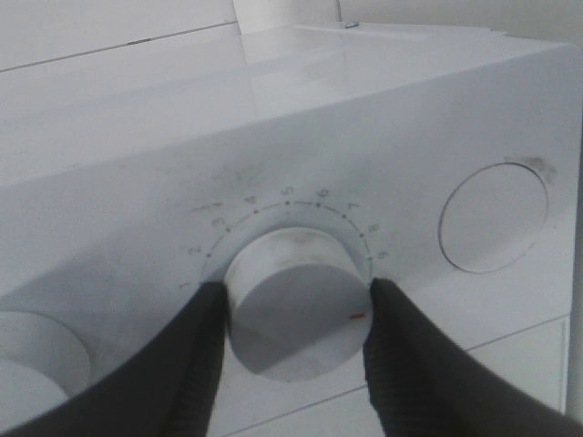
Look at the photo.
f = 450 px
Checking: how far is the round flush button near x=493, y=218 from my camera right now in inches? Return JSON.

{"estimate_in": 5.2}

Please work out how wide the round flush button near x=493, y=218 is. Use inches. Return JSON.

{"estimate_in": 1.4}

